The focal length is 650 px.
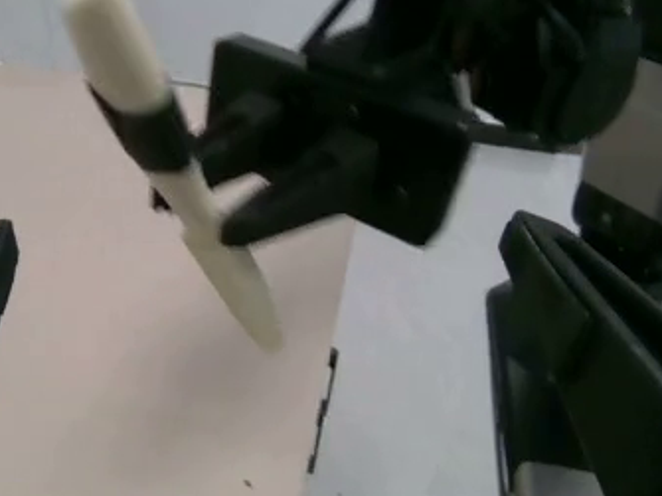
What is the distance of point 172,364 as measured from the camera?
0.491 metres

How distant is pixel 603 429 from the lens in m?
0.105

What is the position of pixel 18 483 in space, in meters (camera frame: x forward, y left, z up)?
(0.384, 0.203, -0.154)

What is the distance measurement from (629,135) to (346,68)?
0.254 m

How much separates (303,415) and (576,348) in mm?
378

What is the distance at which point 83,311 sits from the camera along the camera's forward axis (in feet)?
1.716

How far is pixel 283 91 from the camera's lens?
0.287 metres

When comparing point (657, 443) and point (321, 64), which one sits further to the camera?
point (321, 64)

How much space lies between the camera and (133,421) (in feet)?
1.444

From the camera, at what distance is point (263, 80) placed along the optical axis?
0.954ft

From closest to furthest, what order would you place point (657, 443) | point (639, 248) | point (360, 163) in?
point (657, 443)
point (360, 163)
point (639, 248)

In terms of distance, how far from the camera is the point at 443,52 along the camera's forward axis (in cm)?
27.8

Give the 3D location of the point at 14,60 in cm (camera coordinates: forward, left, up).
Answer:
(96.3, 50.2, 30.1)

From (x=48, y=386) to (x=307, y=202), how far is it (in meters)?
0.313

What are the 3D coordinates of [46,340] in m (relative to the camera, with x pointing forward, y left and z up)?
(0.488, 0.231, -0.075)

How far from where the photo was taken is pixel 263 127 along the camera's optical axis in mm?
280

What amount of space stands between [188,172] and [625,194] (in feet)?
1.186

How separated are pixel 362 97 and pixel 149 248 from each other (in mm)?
399

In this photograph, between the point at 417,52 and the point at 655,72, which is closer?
the point at 417,52

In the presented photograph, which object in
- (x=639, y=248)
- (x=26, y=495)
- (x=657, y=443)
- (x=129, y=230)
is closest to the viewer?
(x=657, y=443)

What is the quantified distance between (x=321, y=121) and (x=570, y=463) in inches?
12.22

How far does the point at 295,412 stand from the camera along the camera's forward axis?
1.550ft

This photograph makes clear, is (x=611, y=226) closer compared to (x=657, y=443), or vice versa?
(x=657, y=443)
